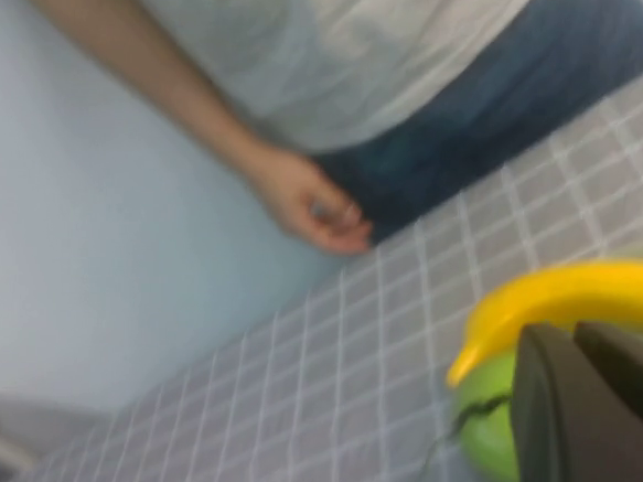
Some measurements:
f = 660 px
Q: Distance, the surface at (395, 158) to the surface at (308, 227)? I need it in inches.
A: Just about 4.6 inches.
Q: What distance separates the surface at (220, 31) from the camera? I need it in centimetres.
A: Maybe 57.8 centimetres.
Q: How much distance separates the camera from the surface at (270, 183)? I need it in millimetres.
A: Maybe 656 millimetres.
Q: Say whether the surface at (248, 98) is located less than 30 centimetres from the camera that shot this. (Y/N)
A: N
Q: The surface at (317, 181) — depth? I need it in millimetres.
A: I'd say 667 millimetres.
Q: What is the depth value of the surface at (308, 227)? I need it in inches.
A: The camera is 26.6 inches from the surface at (308, 227).
